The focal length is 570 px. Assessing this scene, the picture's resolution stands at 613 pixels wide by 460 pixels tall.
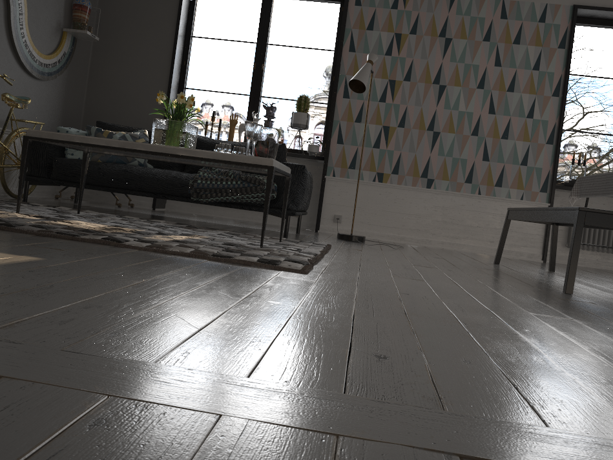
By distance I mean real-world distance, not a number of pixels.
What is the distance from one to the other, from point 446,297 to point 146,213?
3696mm

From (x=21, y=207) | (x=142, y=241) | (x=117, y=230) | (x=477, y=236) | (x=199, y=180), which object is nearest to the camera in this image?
(x=142, y=241)

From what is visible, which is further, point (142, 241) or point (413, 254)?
point (413, 254)

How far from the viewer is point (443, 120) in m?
5.85

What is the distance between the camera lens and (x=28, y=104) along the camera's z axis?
528 cm

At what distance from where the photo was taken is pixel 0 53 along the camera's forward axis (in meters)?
4.77

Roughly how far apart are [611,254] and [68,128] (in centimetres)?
545

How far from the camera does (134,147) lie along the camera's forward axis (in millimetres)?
3161

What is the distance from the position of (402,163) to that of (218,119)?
33.0 meters

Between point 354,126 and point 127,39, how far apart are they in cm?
268

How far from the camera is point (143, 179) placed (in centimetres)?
445

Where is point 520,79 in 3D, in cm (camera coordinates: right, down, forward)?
(219, -153, 576)

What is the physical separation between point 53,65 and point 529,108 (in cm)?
477

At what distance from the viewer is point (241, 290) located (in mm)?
1778

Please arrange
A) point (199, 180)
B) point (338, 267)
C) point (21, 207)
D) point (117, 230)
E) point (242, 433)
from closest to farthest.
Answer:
point (242, 433), point (338, 267), point (117, 230), point (21, 207), point (199, 180)

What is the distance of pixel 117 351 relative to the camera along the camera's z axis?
996 millimetres

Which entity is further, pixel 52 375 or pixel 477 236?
pixel 477 236

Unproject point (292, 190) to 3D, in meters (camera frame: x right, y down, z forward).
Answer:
(-0.11, -0.31, 4.38)

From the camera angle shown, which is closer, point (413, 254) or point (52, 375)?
point (52, 375)

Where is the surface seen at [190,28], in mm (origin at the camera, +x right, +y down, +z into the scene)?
(-1306, -2266, 6294)

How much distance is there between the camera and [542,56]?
573 cm

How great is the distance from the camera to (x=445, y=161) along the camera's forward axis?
5.87 m

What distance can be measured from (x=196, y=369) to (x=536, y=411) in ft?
1.86
